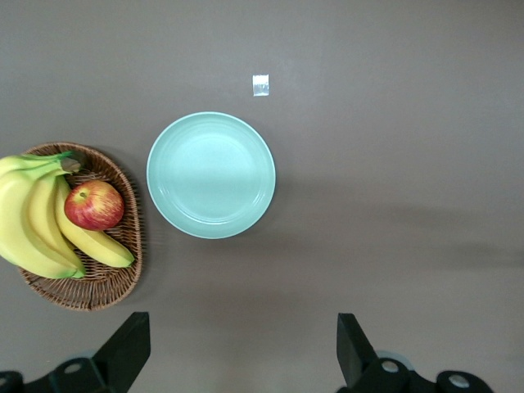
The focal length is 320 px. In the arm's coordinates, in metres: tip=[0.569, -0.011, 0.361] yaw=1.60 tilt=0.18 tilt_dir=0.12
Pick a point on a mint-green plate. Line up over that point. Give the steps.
Mint-green plate: pixel (211, 176)
Where the gripper would land: (254, 181)
Offset right in the image ≈ -0.068 m
Offset up in the image ≈ 0.009 m
Image right, in the arm's axes = (cos(yaw), sin(yaw)) = (cos(1.60), sin(1.60)) = (-0.029, 1.000)
Image up, in the arm's axes = (-sin(yaw), cos(yaw)) = (-1.000, -0.029)
Move = offset right × image right + offset up × image up = -0.068 × (-0.029, 1.000) + 0.009 × (-1.000, -0.029) = (-0.007, -0.068) m
New position = tip + move = (0.569, -0.011) + (-0.007, -0.068) = (0.562, -0.079) m
Distance to move = √((-0.007)² + (-0.068)²) = 0.068 m
Lined up to begin with (within 0.02 m)? 0.068 ≥ 0.02, so no
